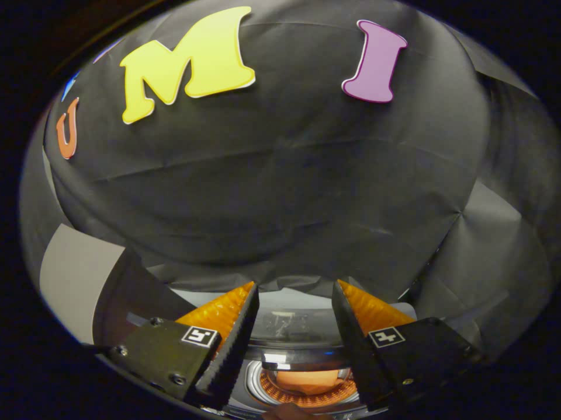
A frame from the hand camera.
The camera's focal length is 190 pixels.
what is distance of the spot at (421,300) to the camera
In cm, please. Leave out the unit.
45.7

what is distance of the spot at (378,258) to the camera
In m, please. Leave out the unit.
0.573

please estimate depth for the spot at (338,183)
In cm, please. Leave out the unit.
46.0

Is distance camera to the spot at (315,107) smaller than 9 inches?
no

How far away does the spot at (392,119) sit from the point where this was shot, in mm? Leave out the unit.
329

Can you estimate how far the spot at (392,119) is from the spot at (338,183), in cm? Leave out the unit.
23.8

